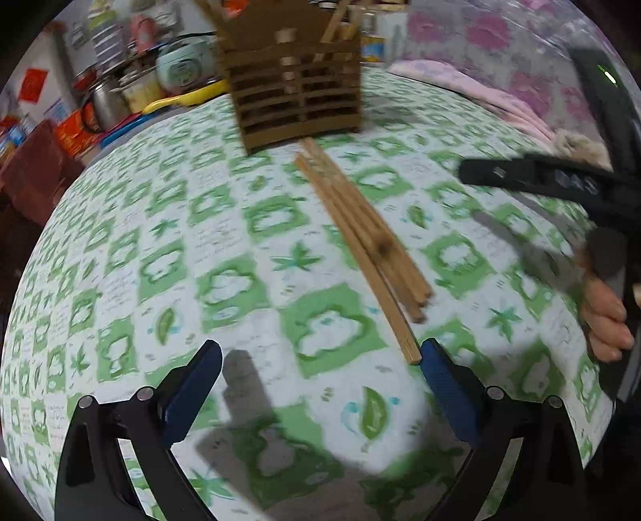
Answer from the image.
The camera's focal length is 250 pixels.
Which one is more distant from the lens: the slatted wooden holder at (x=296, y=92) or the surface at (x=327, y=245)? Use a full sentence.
Comparing how far the slatted wooden holder at (x=296, y=92) and the surface at (x=327, y=245) are from the camera, the farther is the slatted wooden holder at (x=296, y=92).
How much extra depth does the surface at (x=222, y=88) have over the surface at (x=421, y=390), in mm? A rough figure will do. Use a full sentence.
Taking the surface at (x=421, y=390) as the reference, the surface at (x=222, y=88) is farther away by 361 mm.
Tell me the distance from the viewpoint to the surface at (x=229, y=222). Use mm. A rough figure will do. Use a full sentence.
The z-distance from the camera to the surface at (x=229, y=222) is 173 mm.
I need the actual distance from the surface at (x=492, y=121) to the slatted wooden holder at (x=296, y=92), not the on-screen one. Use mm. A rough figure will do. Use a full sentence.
As the crow flies, the surface at (x=492, y=121) to the slatted wooden holder at (x=296, y=92) is 377 mm.
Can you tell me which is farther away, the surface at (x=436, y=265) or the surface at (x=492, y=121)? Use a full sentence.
Out of the surface at (x=436, y=265) and the surface at (x=492, y=121), the one further from the camera is the surface at (x=492, y=121).
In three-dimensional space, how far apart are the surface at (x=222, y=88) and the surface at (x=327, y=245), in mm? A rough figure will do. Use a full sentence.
The vector from the surface at (x=222, y=88) to the surface at (x=327, y=245) has a length of 610 mm.
